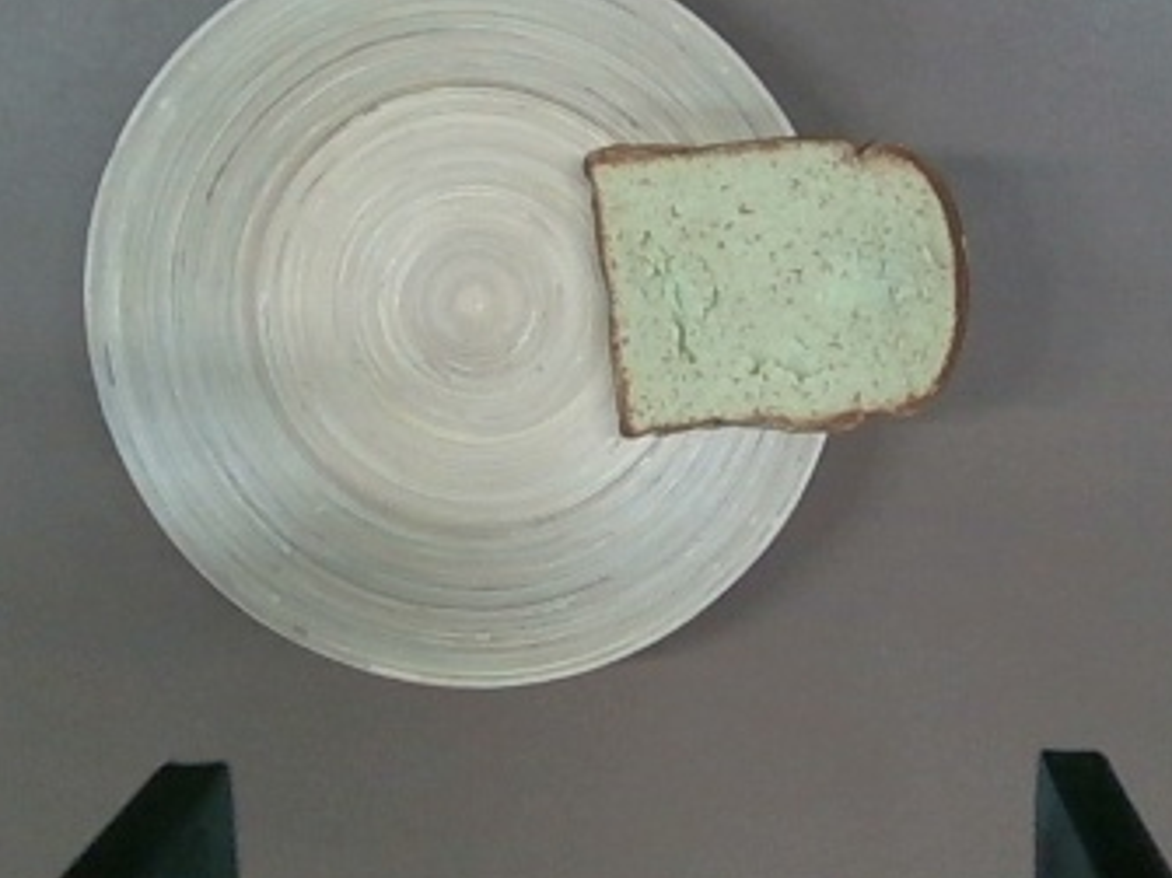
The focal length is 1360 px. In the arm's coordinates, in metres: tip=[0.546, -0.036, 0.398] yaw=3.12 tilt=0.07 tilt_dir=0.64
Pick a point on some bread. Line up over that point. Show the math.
Bread: pixel (778, 288)
Going straight down, the gripper lands at: (750, 312)
Offset right in the image ≈ 0.010 m
Offset up in the image ≈ 0.009 m
Image right, in the arm's axes = (cos(yaw), sin(yaw)) = (cos(3.12), sin(3.12)) = (-1.000, 0.022)
Image up, in the arm's axes = (-sin(yaw), cos(yaw)) = (-0.022, -1.000)
Move = offset right × image right + offset up × image up = 0.010 × (-1.000, 0.022) + 0.009 × (-0.022, -1.000) = (-0.010, -0.009) m
New position = tip + move = (0.546, -0.036) + (-0.010, -0.009) = (0.536, -0.045) m
Length of the move = √((-0.010)² + (-0.009)²) = 0.013 m
Lined up before the move (within 0.02 m)? 0.013 < 0.02, so yes
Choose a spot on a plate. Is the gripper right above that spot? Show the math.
Plate: pixel (351, 309)
Going straight down, the gripper lands at: (750, 312)
Offset right in the image ≈ -0.169 m
Offset up in the image ≈ -0.004 m
Image right, in the arm's axes = (cos(yaw), sin(yaw)) = (cos(3.12), sin(3.12)) = (-1.000, 0.022)
Image up, in the arm's axes = (-sin(yaw), cos(yaw)) = (-0.022, -1.000)
Move = offset right × image right + offset up × image up = -0.169 × (-1.000, 0.022) + (-0.004) × (-0.022, -1.000) = (0.169, 0.000) m
New position = tip + move = (0.546, -0.036) + (0.169, 0.000) = (0.715, -0.036) m
Length of the move = √(0.169² + 0.000²) = 0.169 m
Lined up (within 0.02 m)? 0.169 ≥ 0.02, so no
